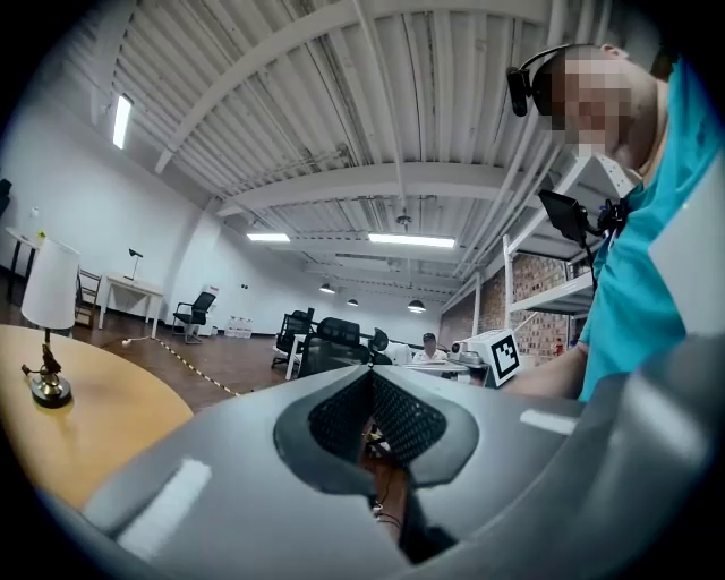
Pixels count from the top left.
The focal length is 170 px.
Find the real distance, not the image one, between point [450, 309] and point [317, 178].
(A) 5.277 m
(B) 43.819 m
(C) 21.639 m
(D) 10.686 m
A
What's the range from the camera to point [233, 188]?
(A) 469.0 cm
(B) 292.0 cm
B
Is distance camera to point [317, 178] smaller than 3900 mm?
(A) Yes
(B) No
A
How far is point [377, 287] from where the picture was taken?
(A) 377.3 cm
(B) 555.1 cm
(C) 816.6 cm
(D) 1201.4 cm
B
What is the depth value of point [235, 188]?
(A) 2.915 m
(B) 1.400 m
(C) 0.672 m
A
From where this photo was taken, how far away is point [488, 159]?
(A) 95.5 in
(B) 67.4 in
B
